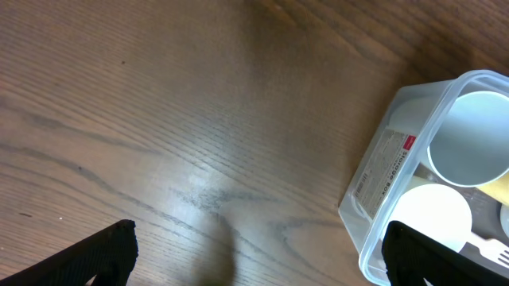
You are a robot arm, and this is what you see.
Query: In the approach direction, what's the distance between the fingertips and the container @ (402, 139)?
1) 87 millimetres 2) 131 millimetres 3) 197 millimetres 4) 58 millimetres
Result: 2
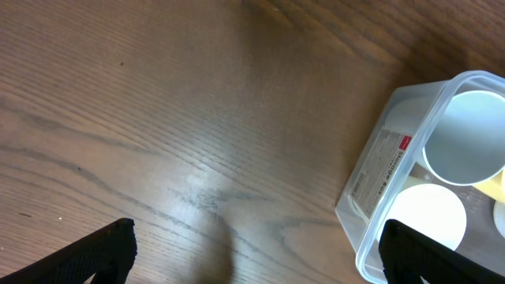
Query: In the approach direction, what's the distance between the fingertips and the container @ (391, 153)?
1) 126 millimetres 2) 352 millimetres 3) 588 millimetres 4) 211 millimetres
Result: 1
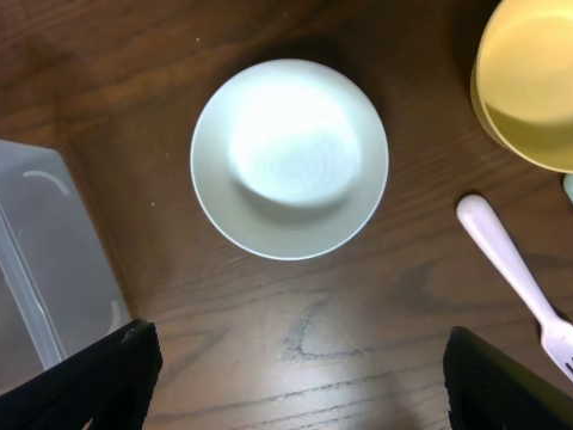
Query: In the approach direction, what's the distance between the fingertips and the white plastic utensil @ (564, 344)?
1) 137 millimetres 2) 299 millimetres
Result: 1
